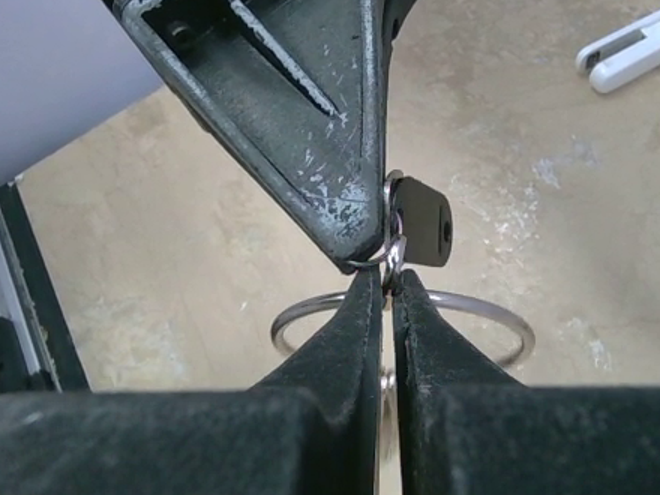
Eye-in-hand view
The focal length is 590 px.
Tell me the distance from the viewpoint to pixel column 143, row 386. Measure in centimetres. Pixel column 143, row 386 sits about 50.4 cm away.
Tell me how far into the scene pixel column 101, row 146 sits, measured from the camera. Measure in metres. It's about 0.637 m away.
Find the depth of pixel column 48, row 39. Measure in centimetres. Looks like 59.5 cm.
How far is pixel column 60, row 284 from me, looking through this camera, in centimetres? Depth: 57.3 cm.
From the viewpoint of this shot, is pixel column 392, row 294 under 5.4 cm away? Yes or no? No
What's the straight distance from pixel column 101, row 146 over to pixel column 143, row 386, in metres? Just about 0.271 m.
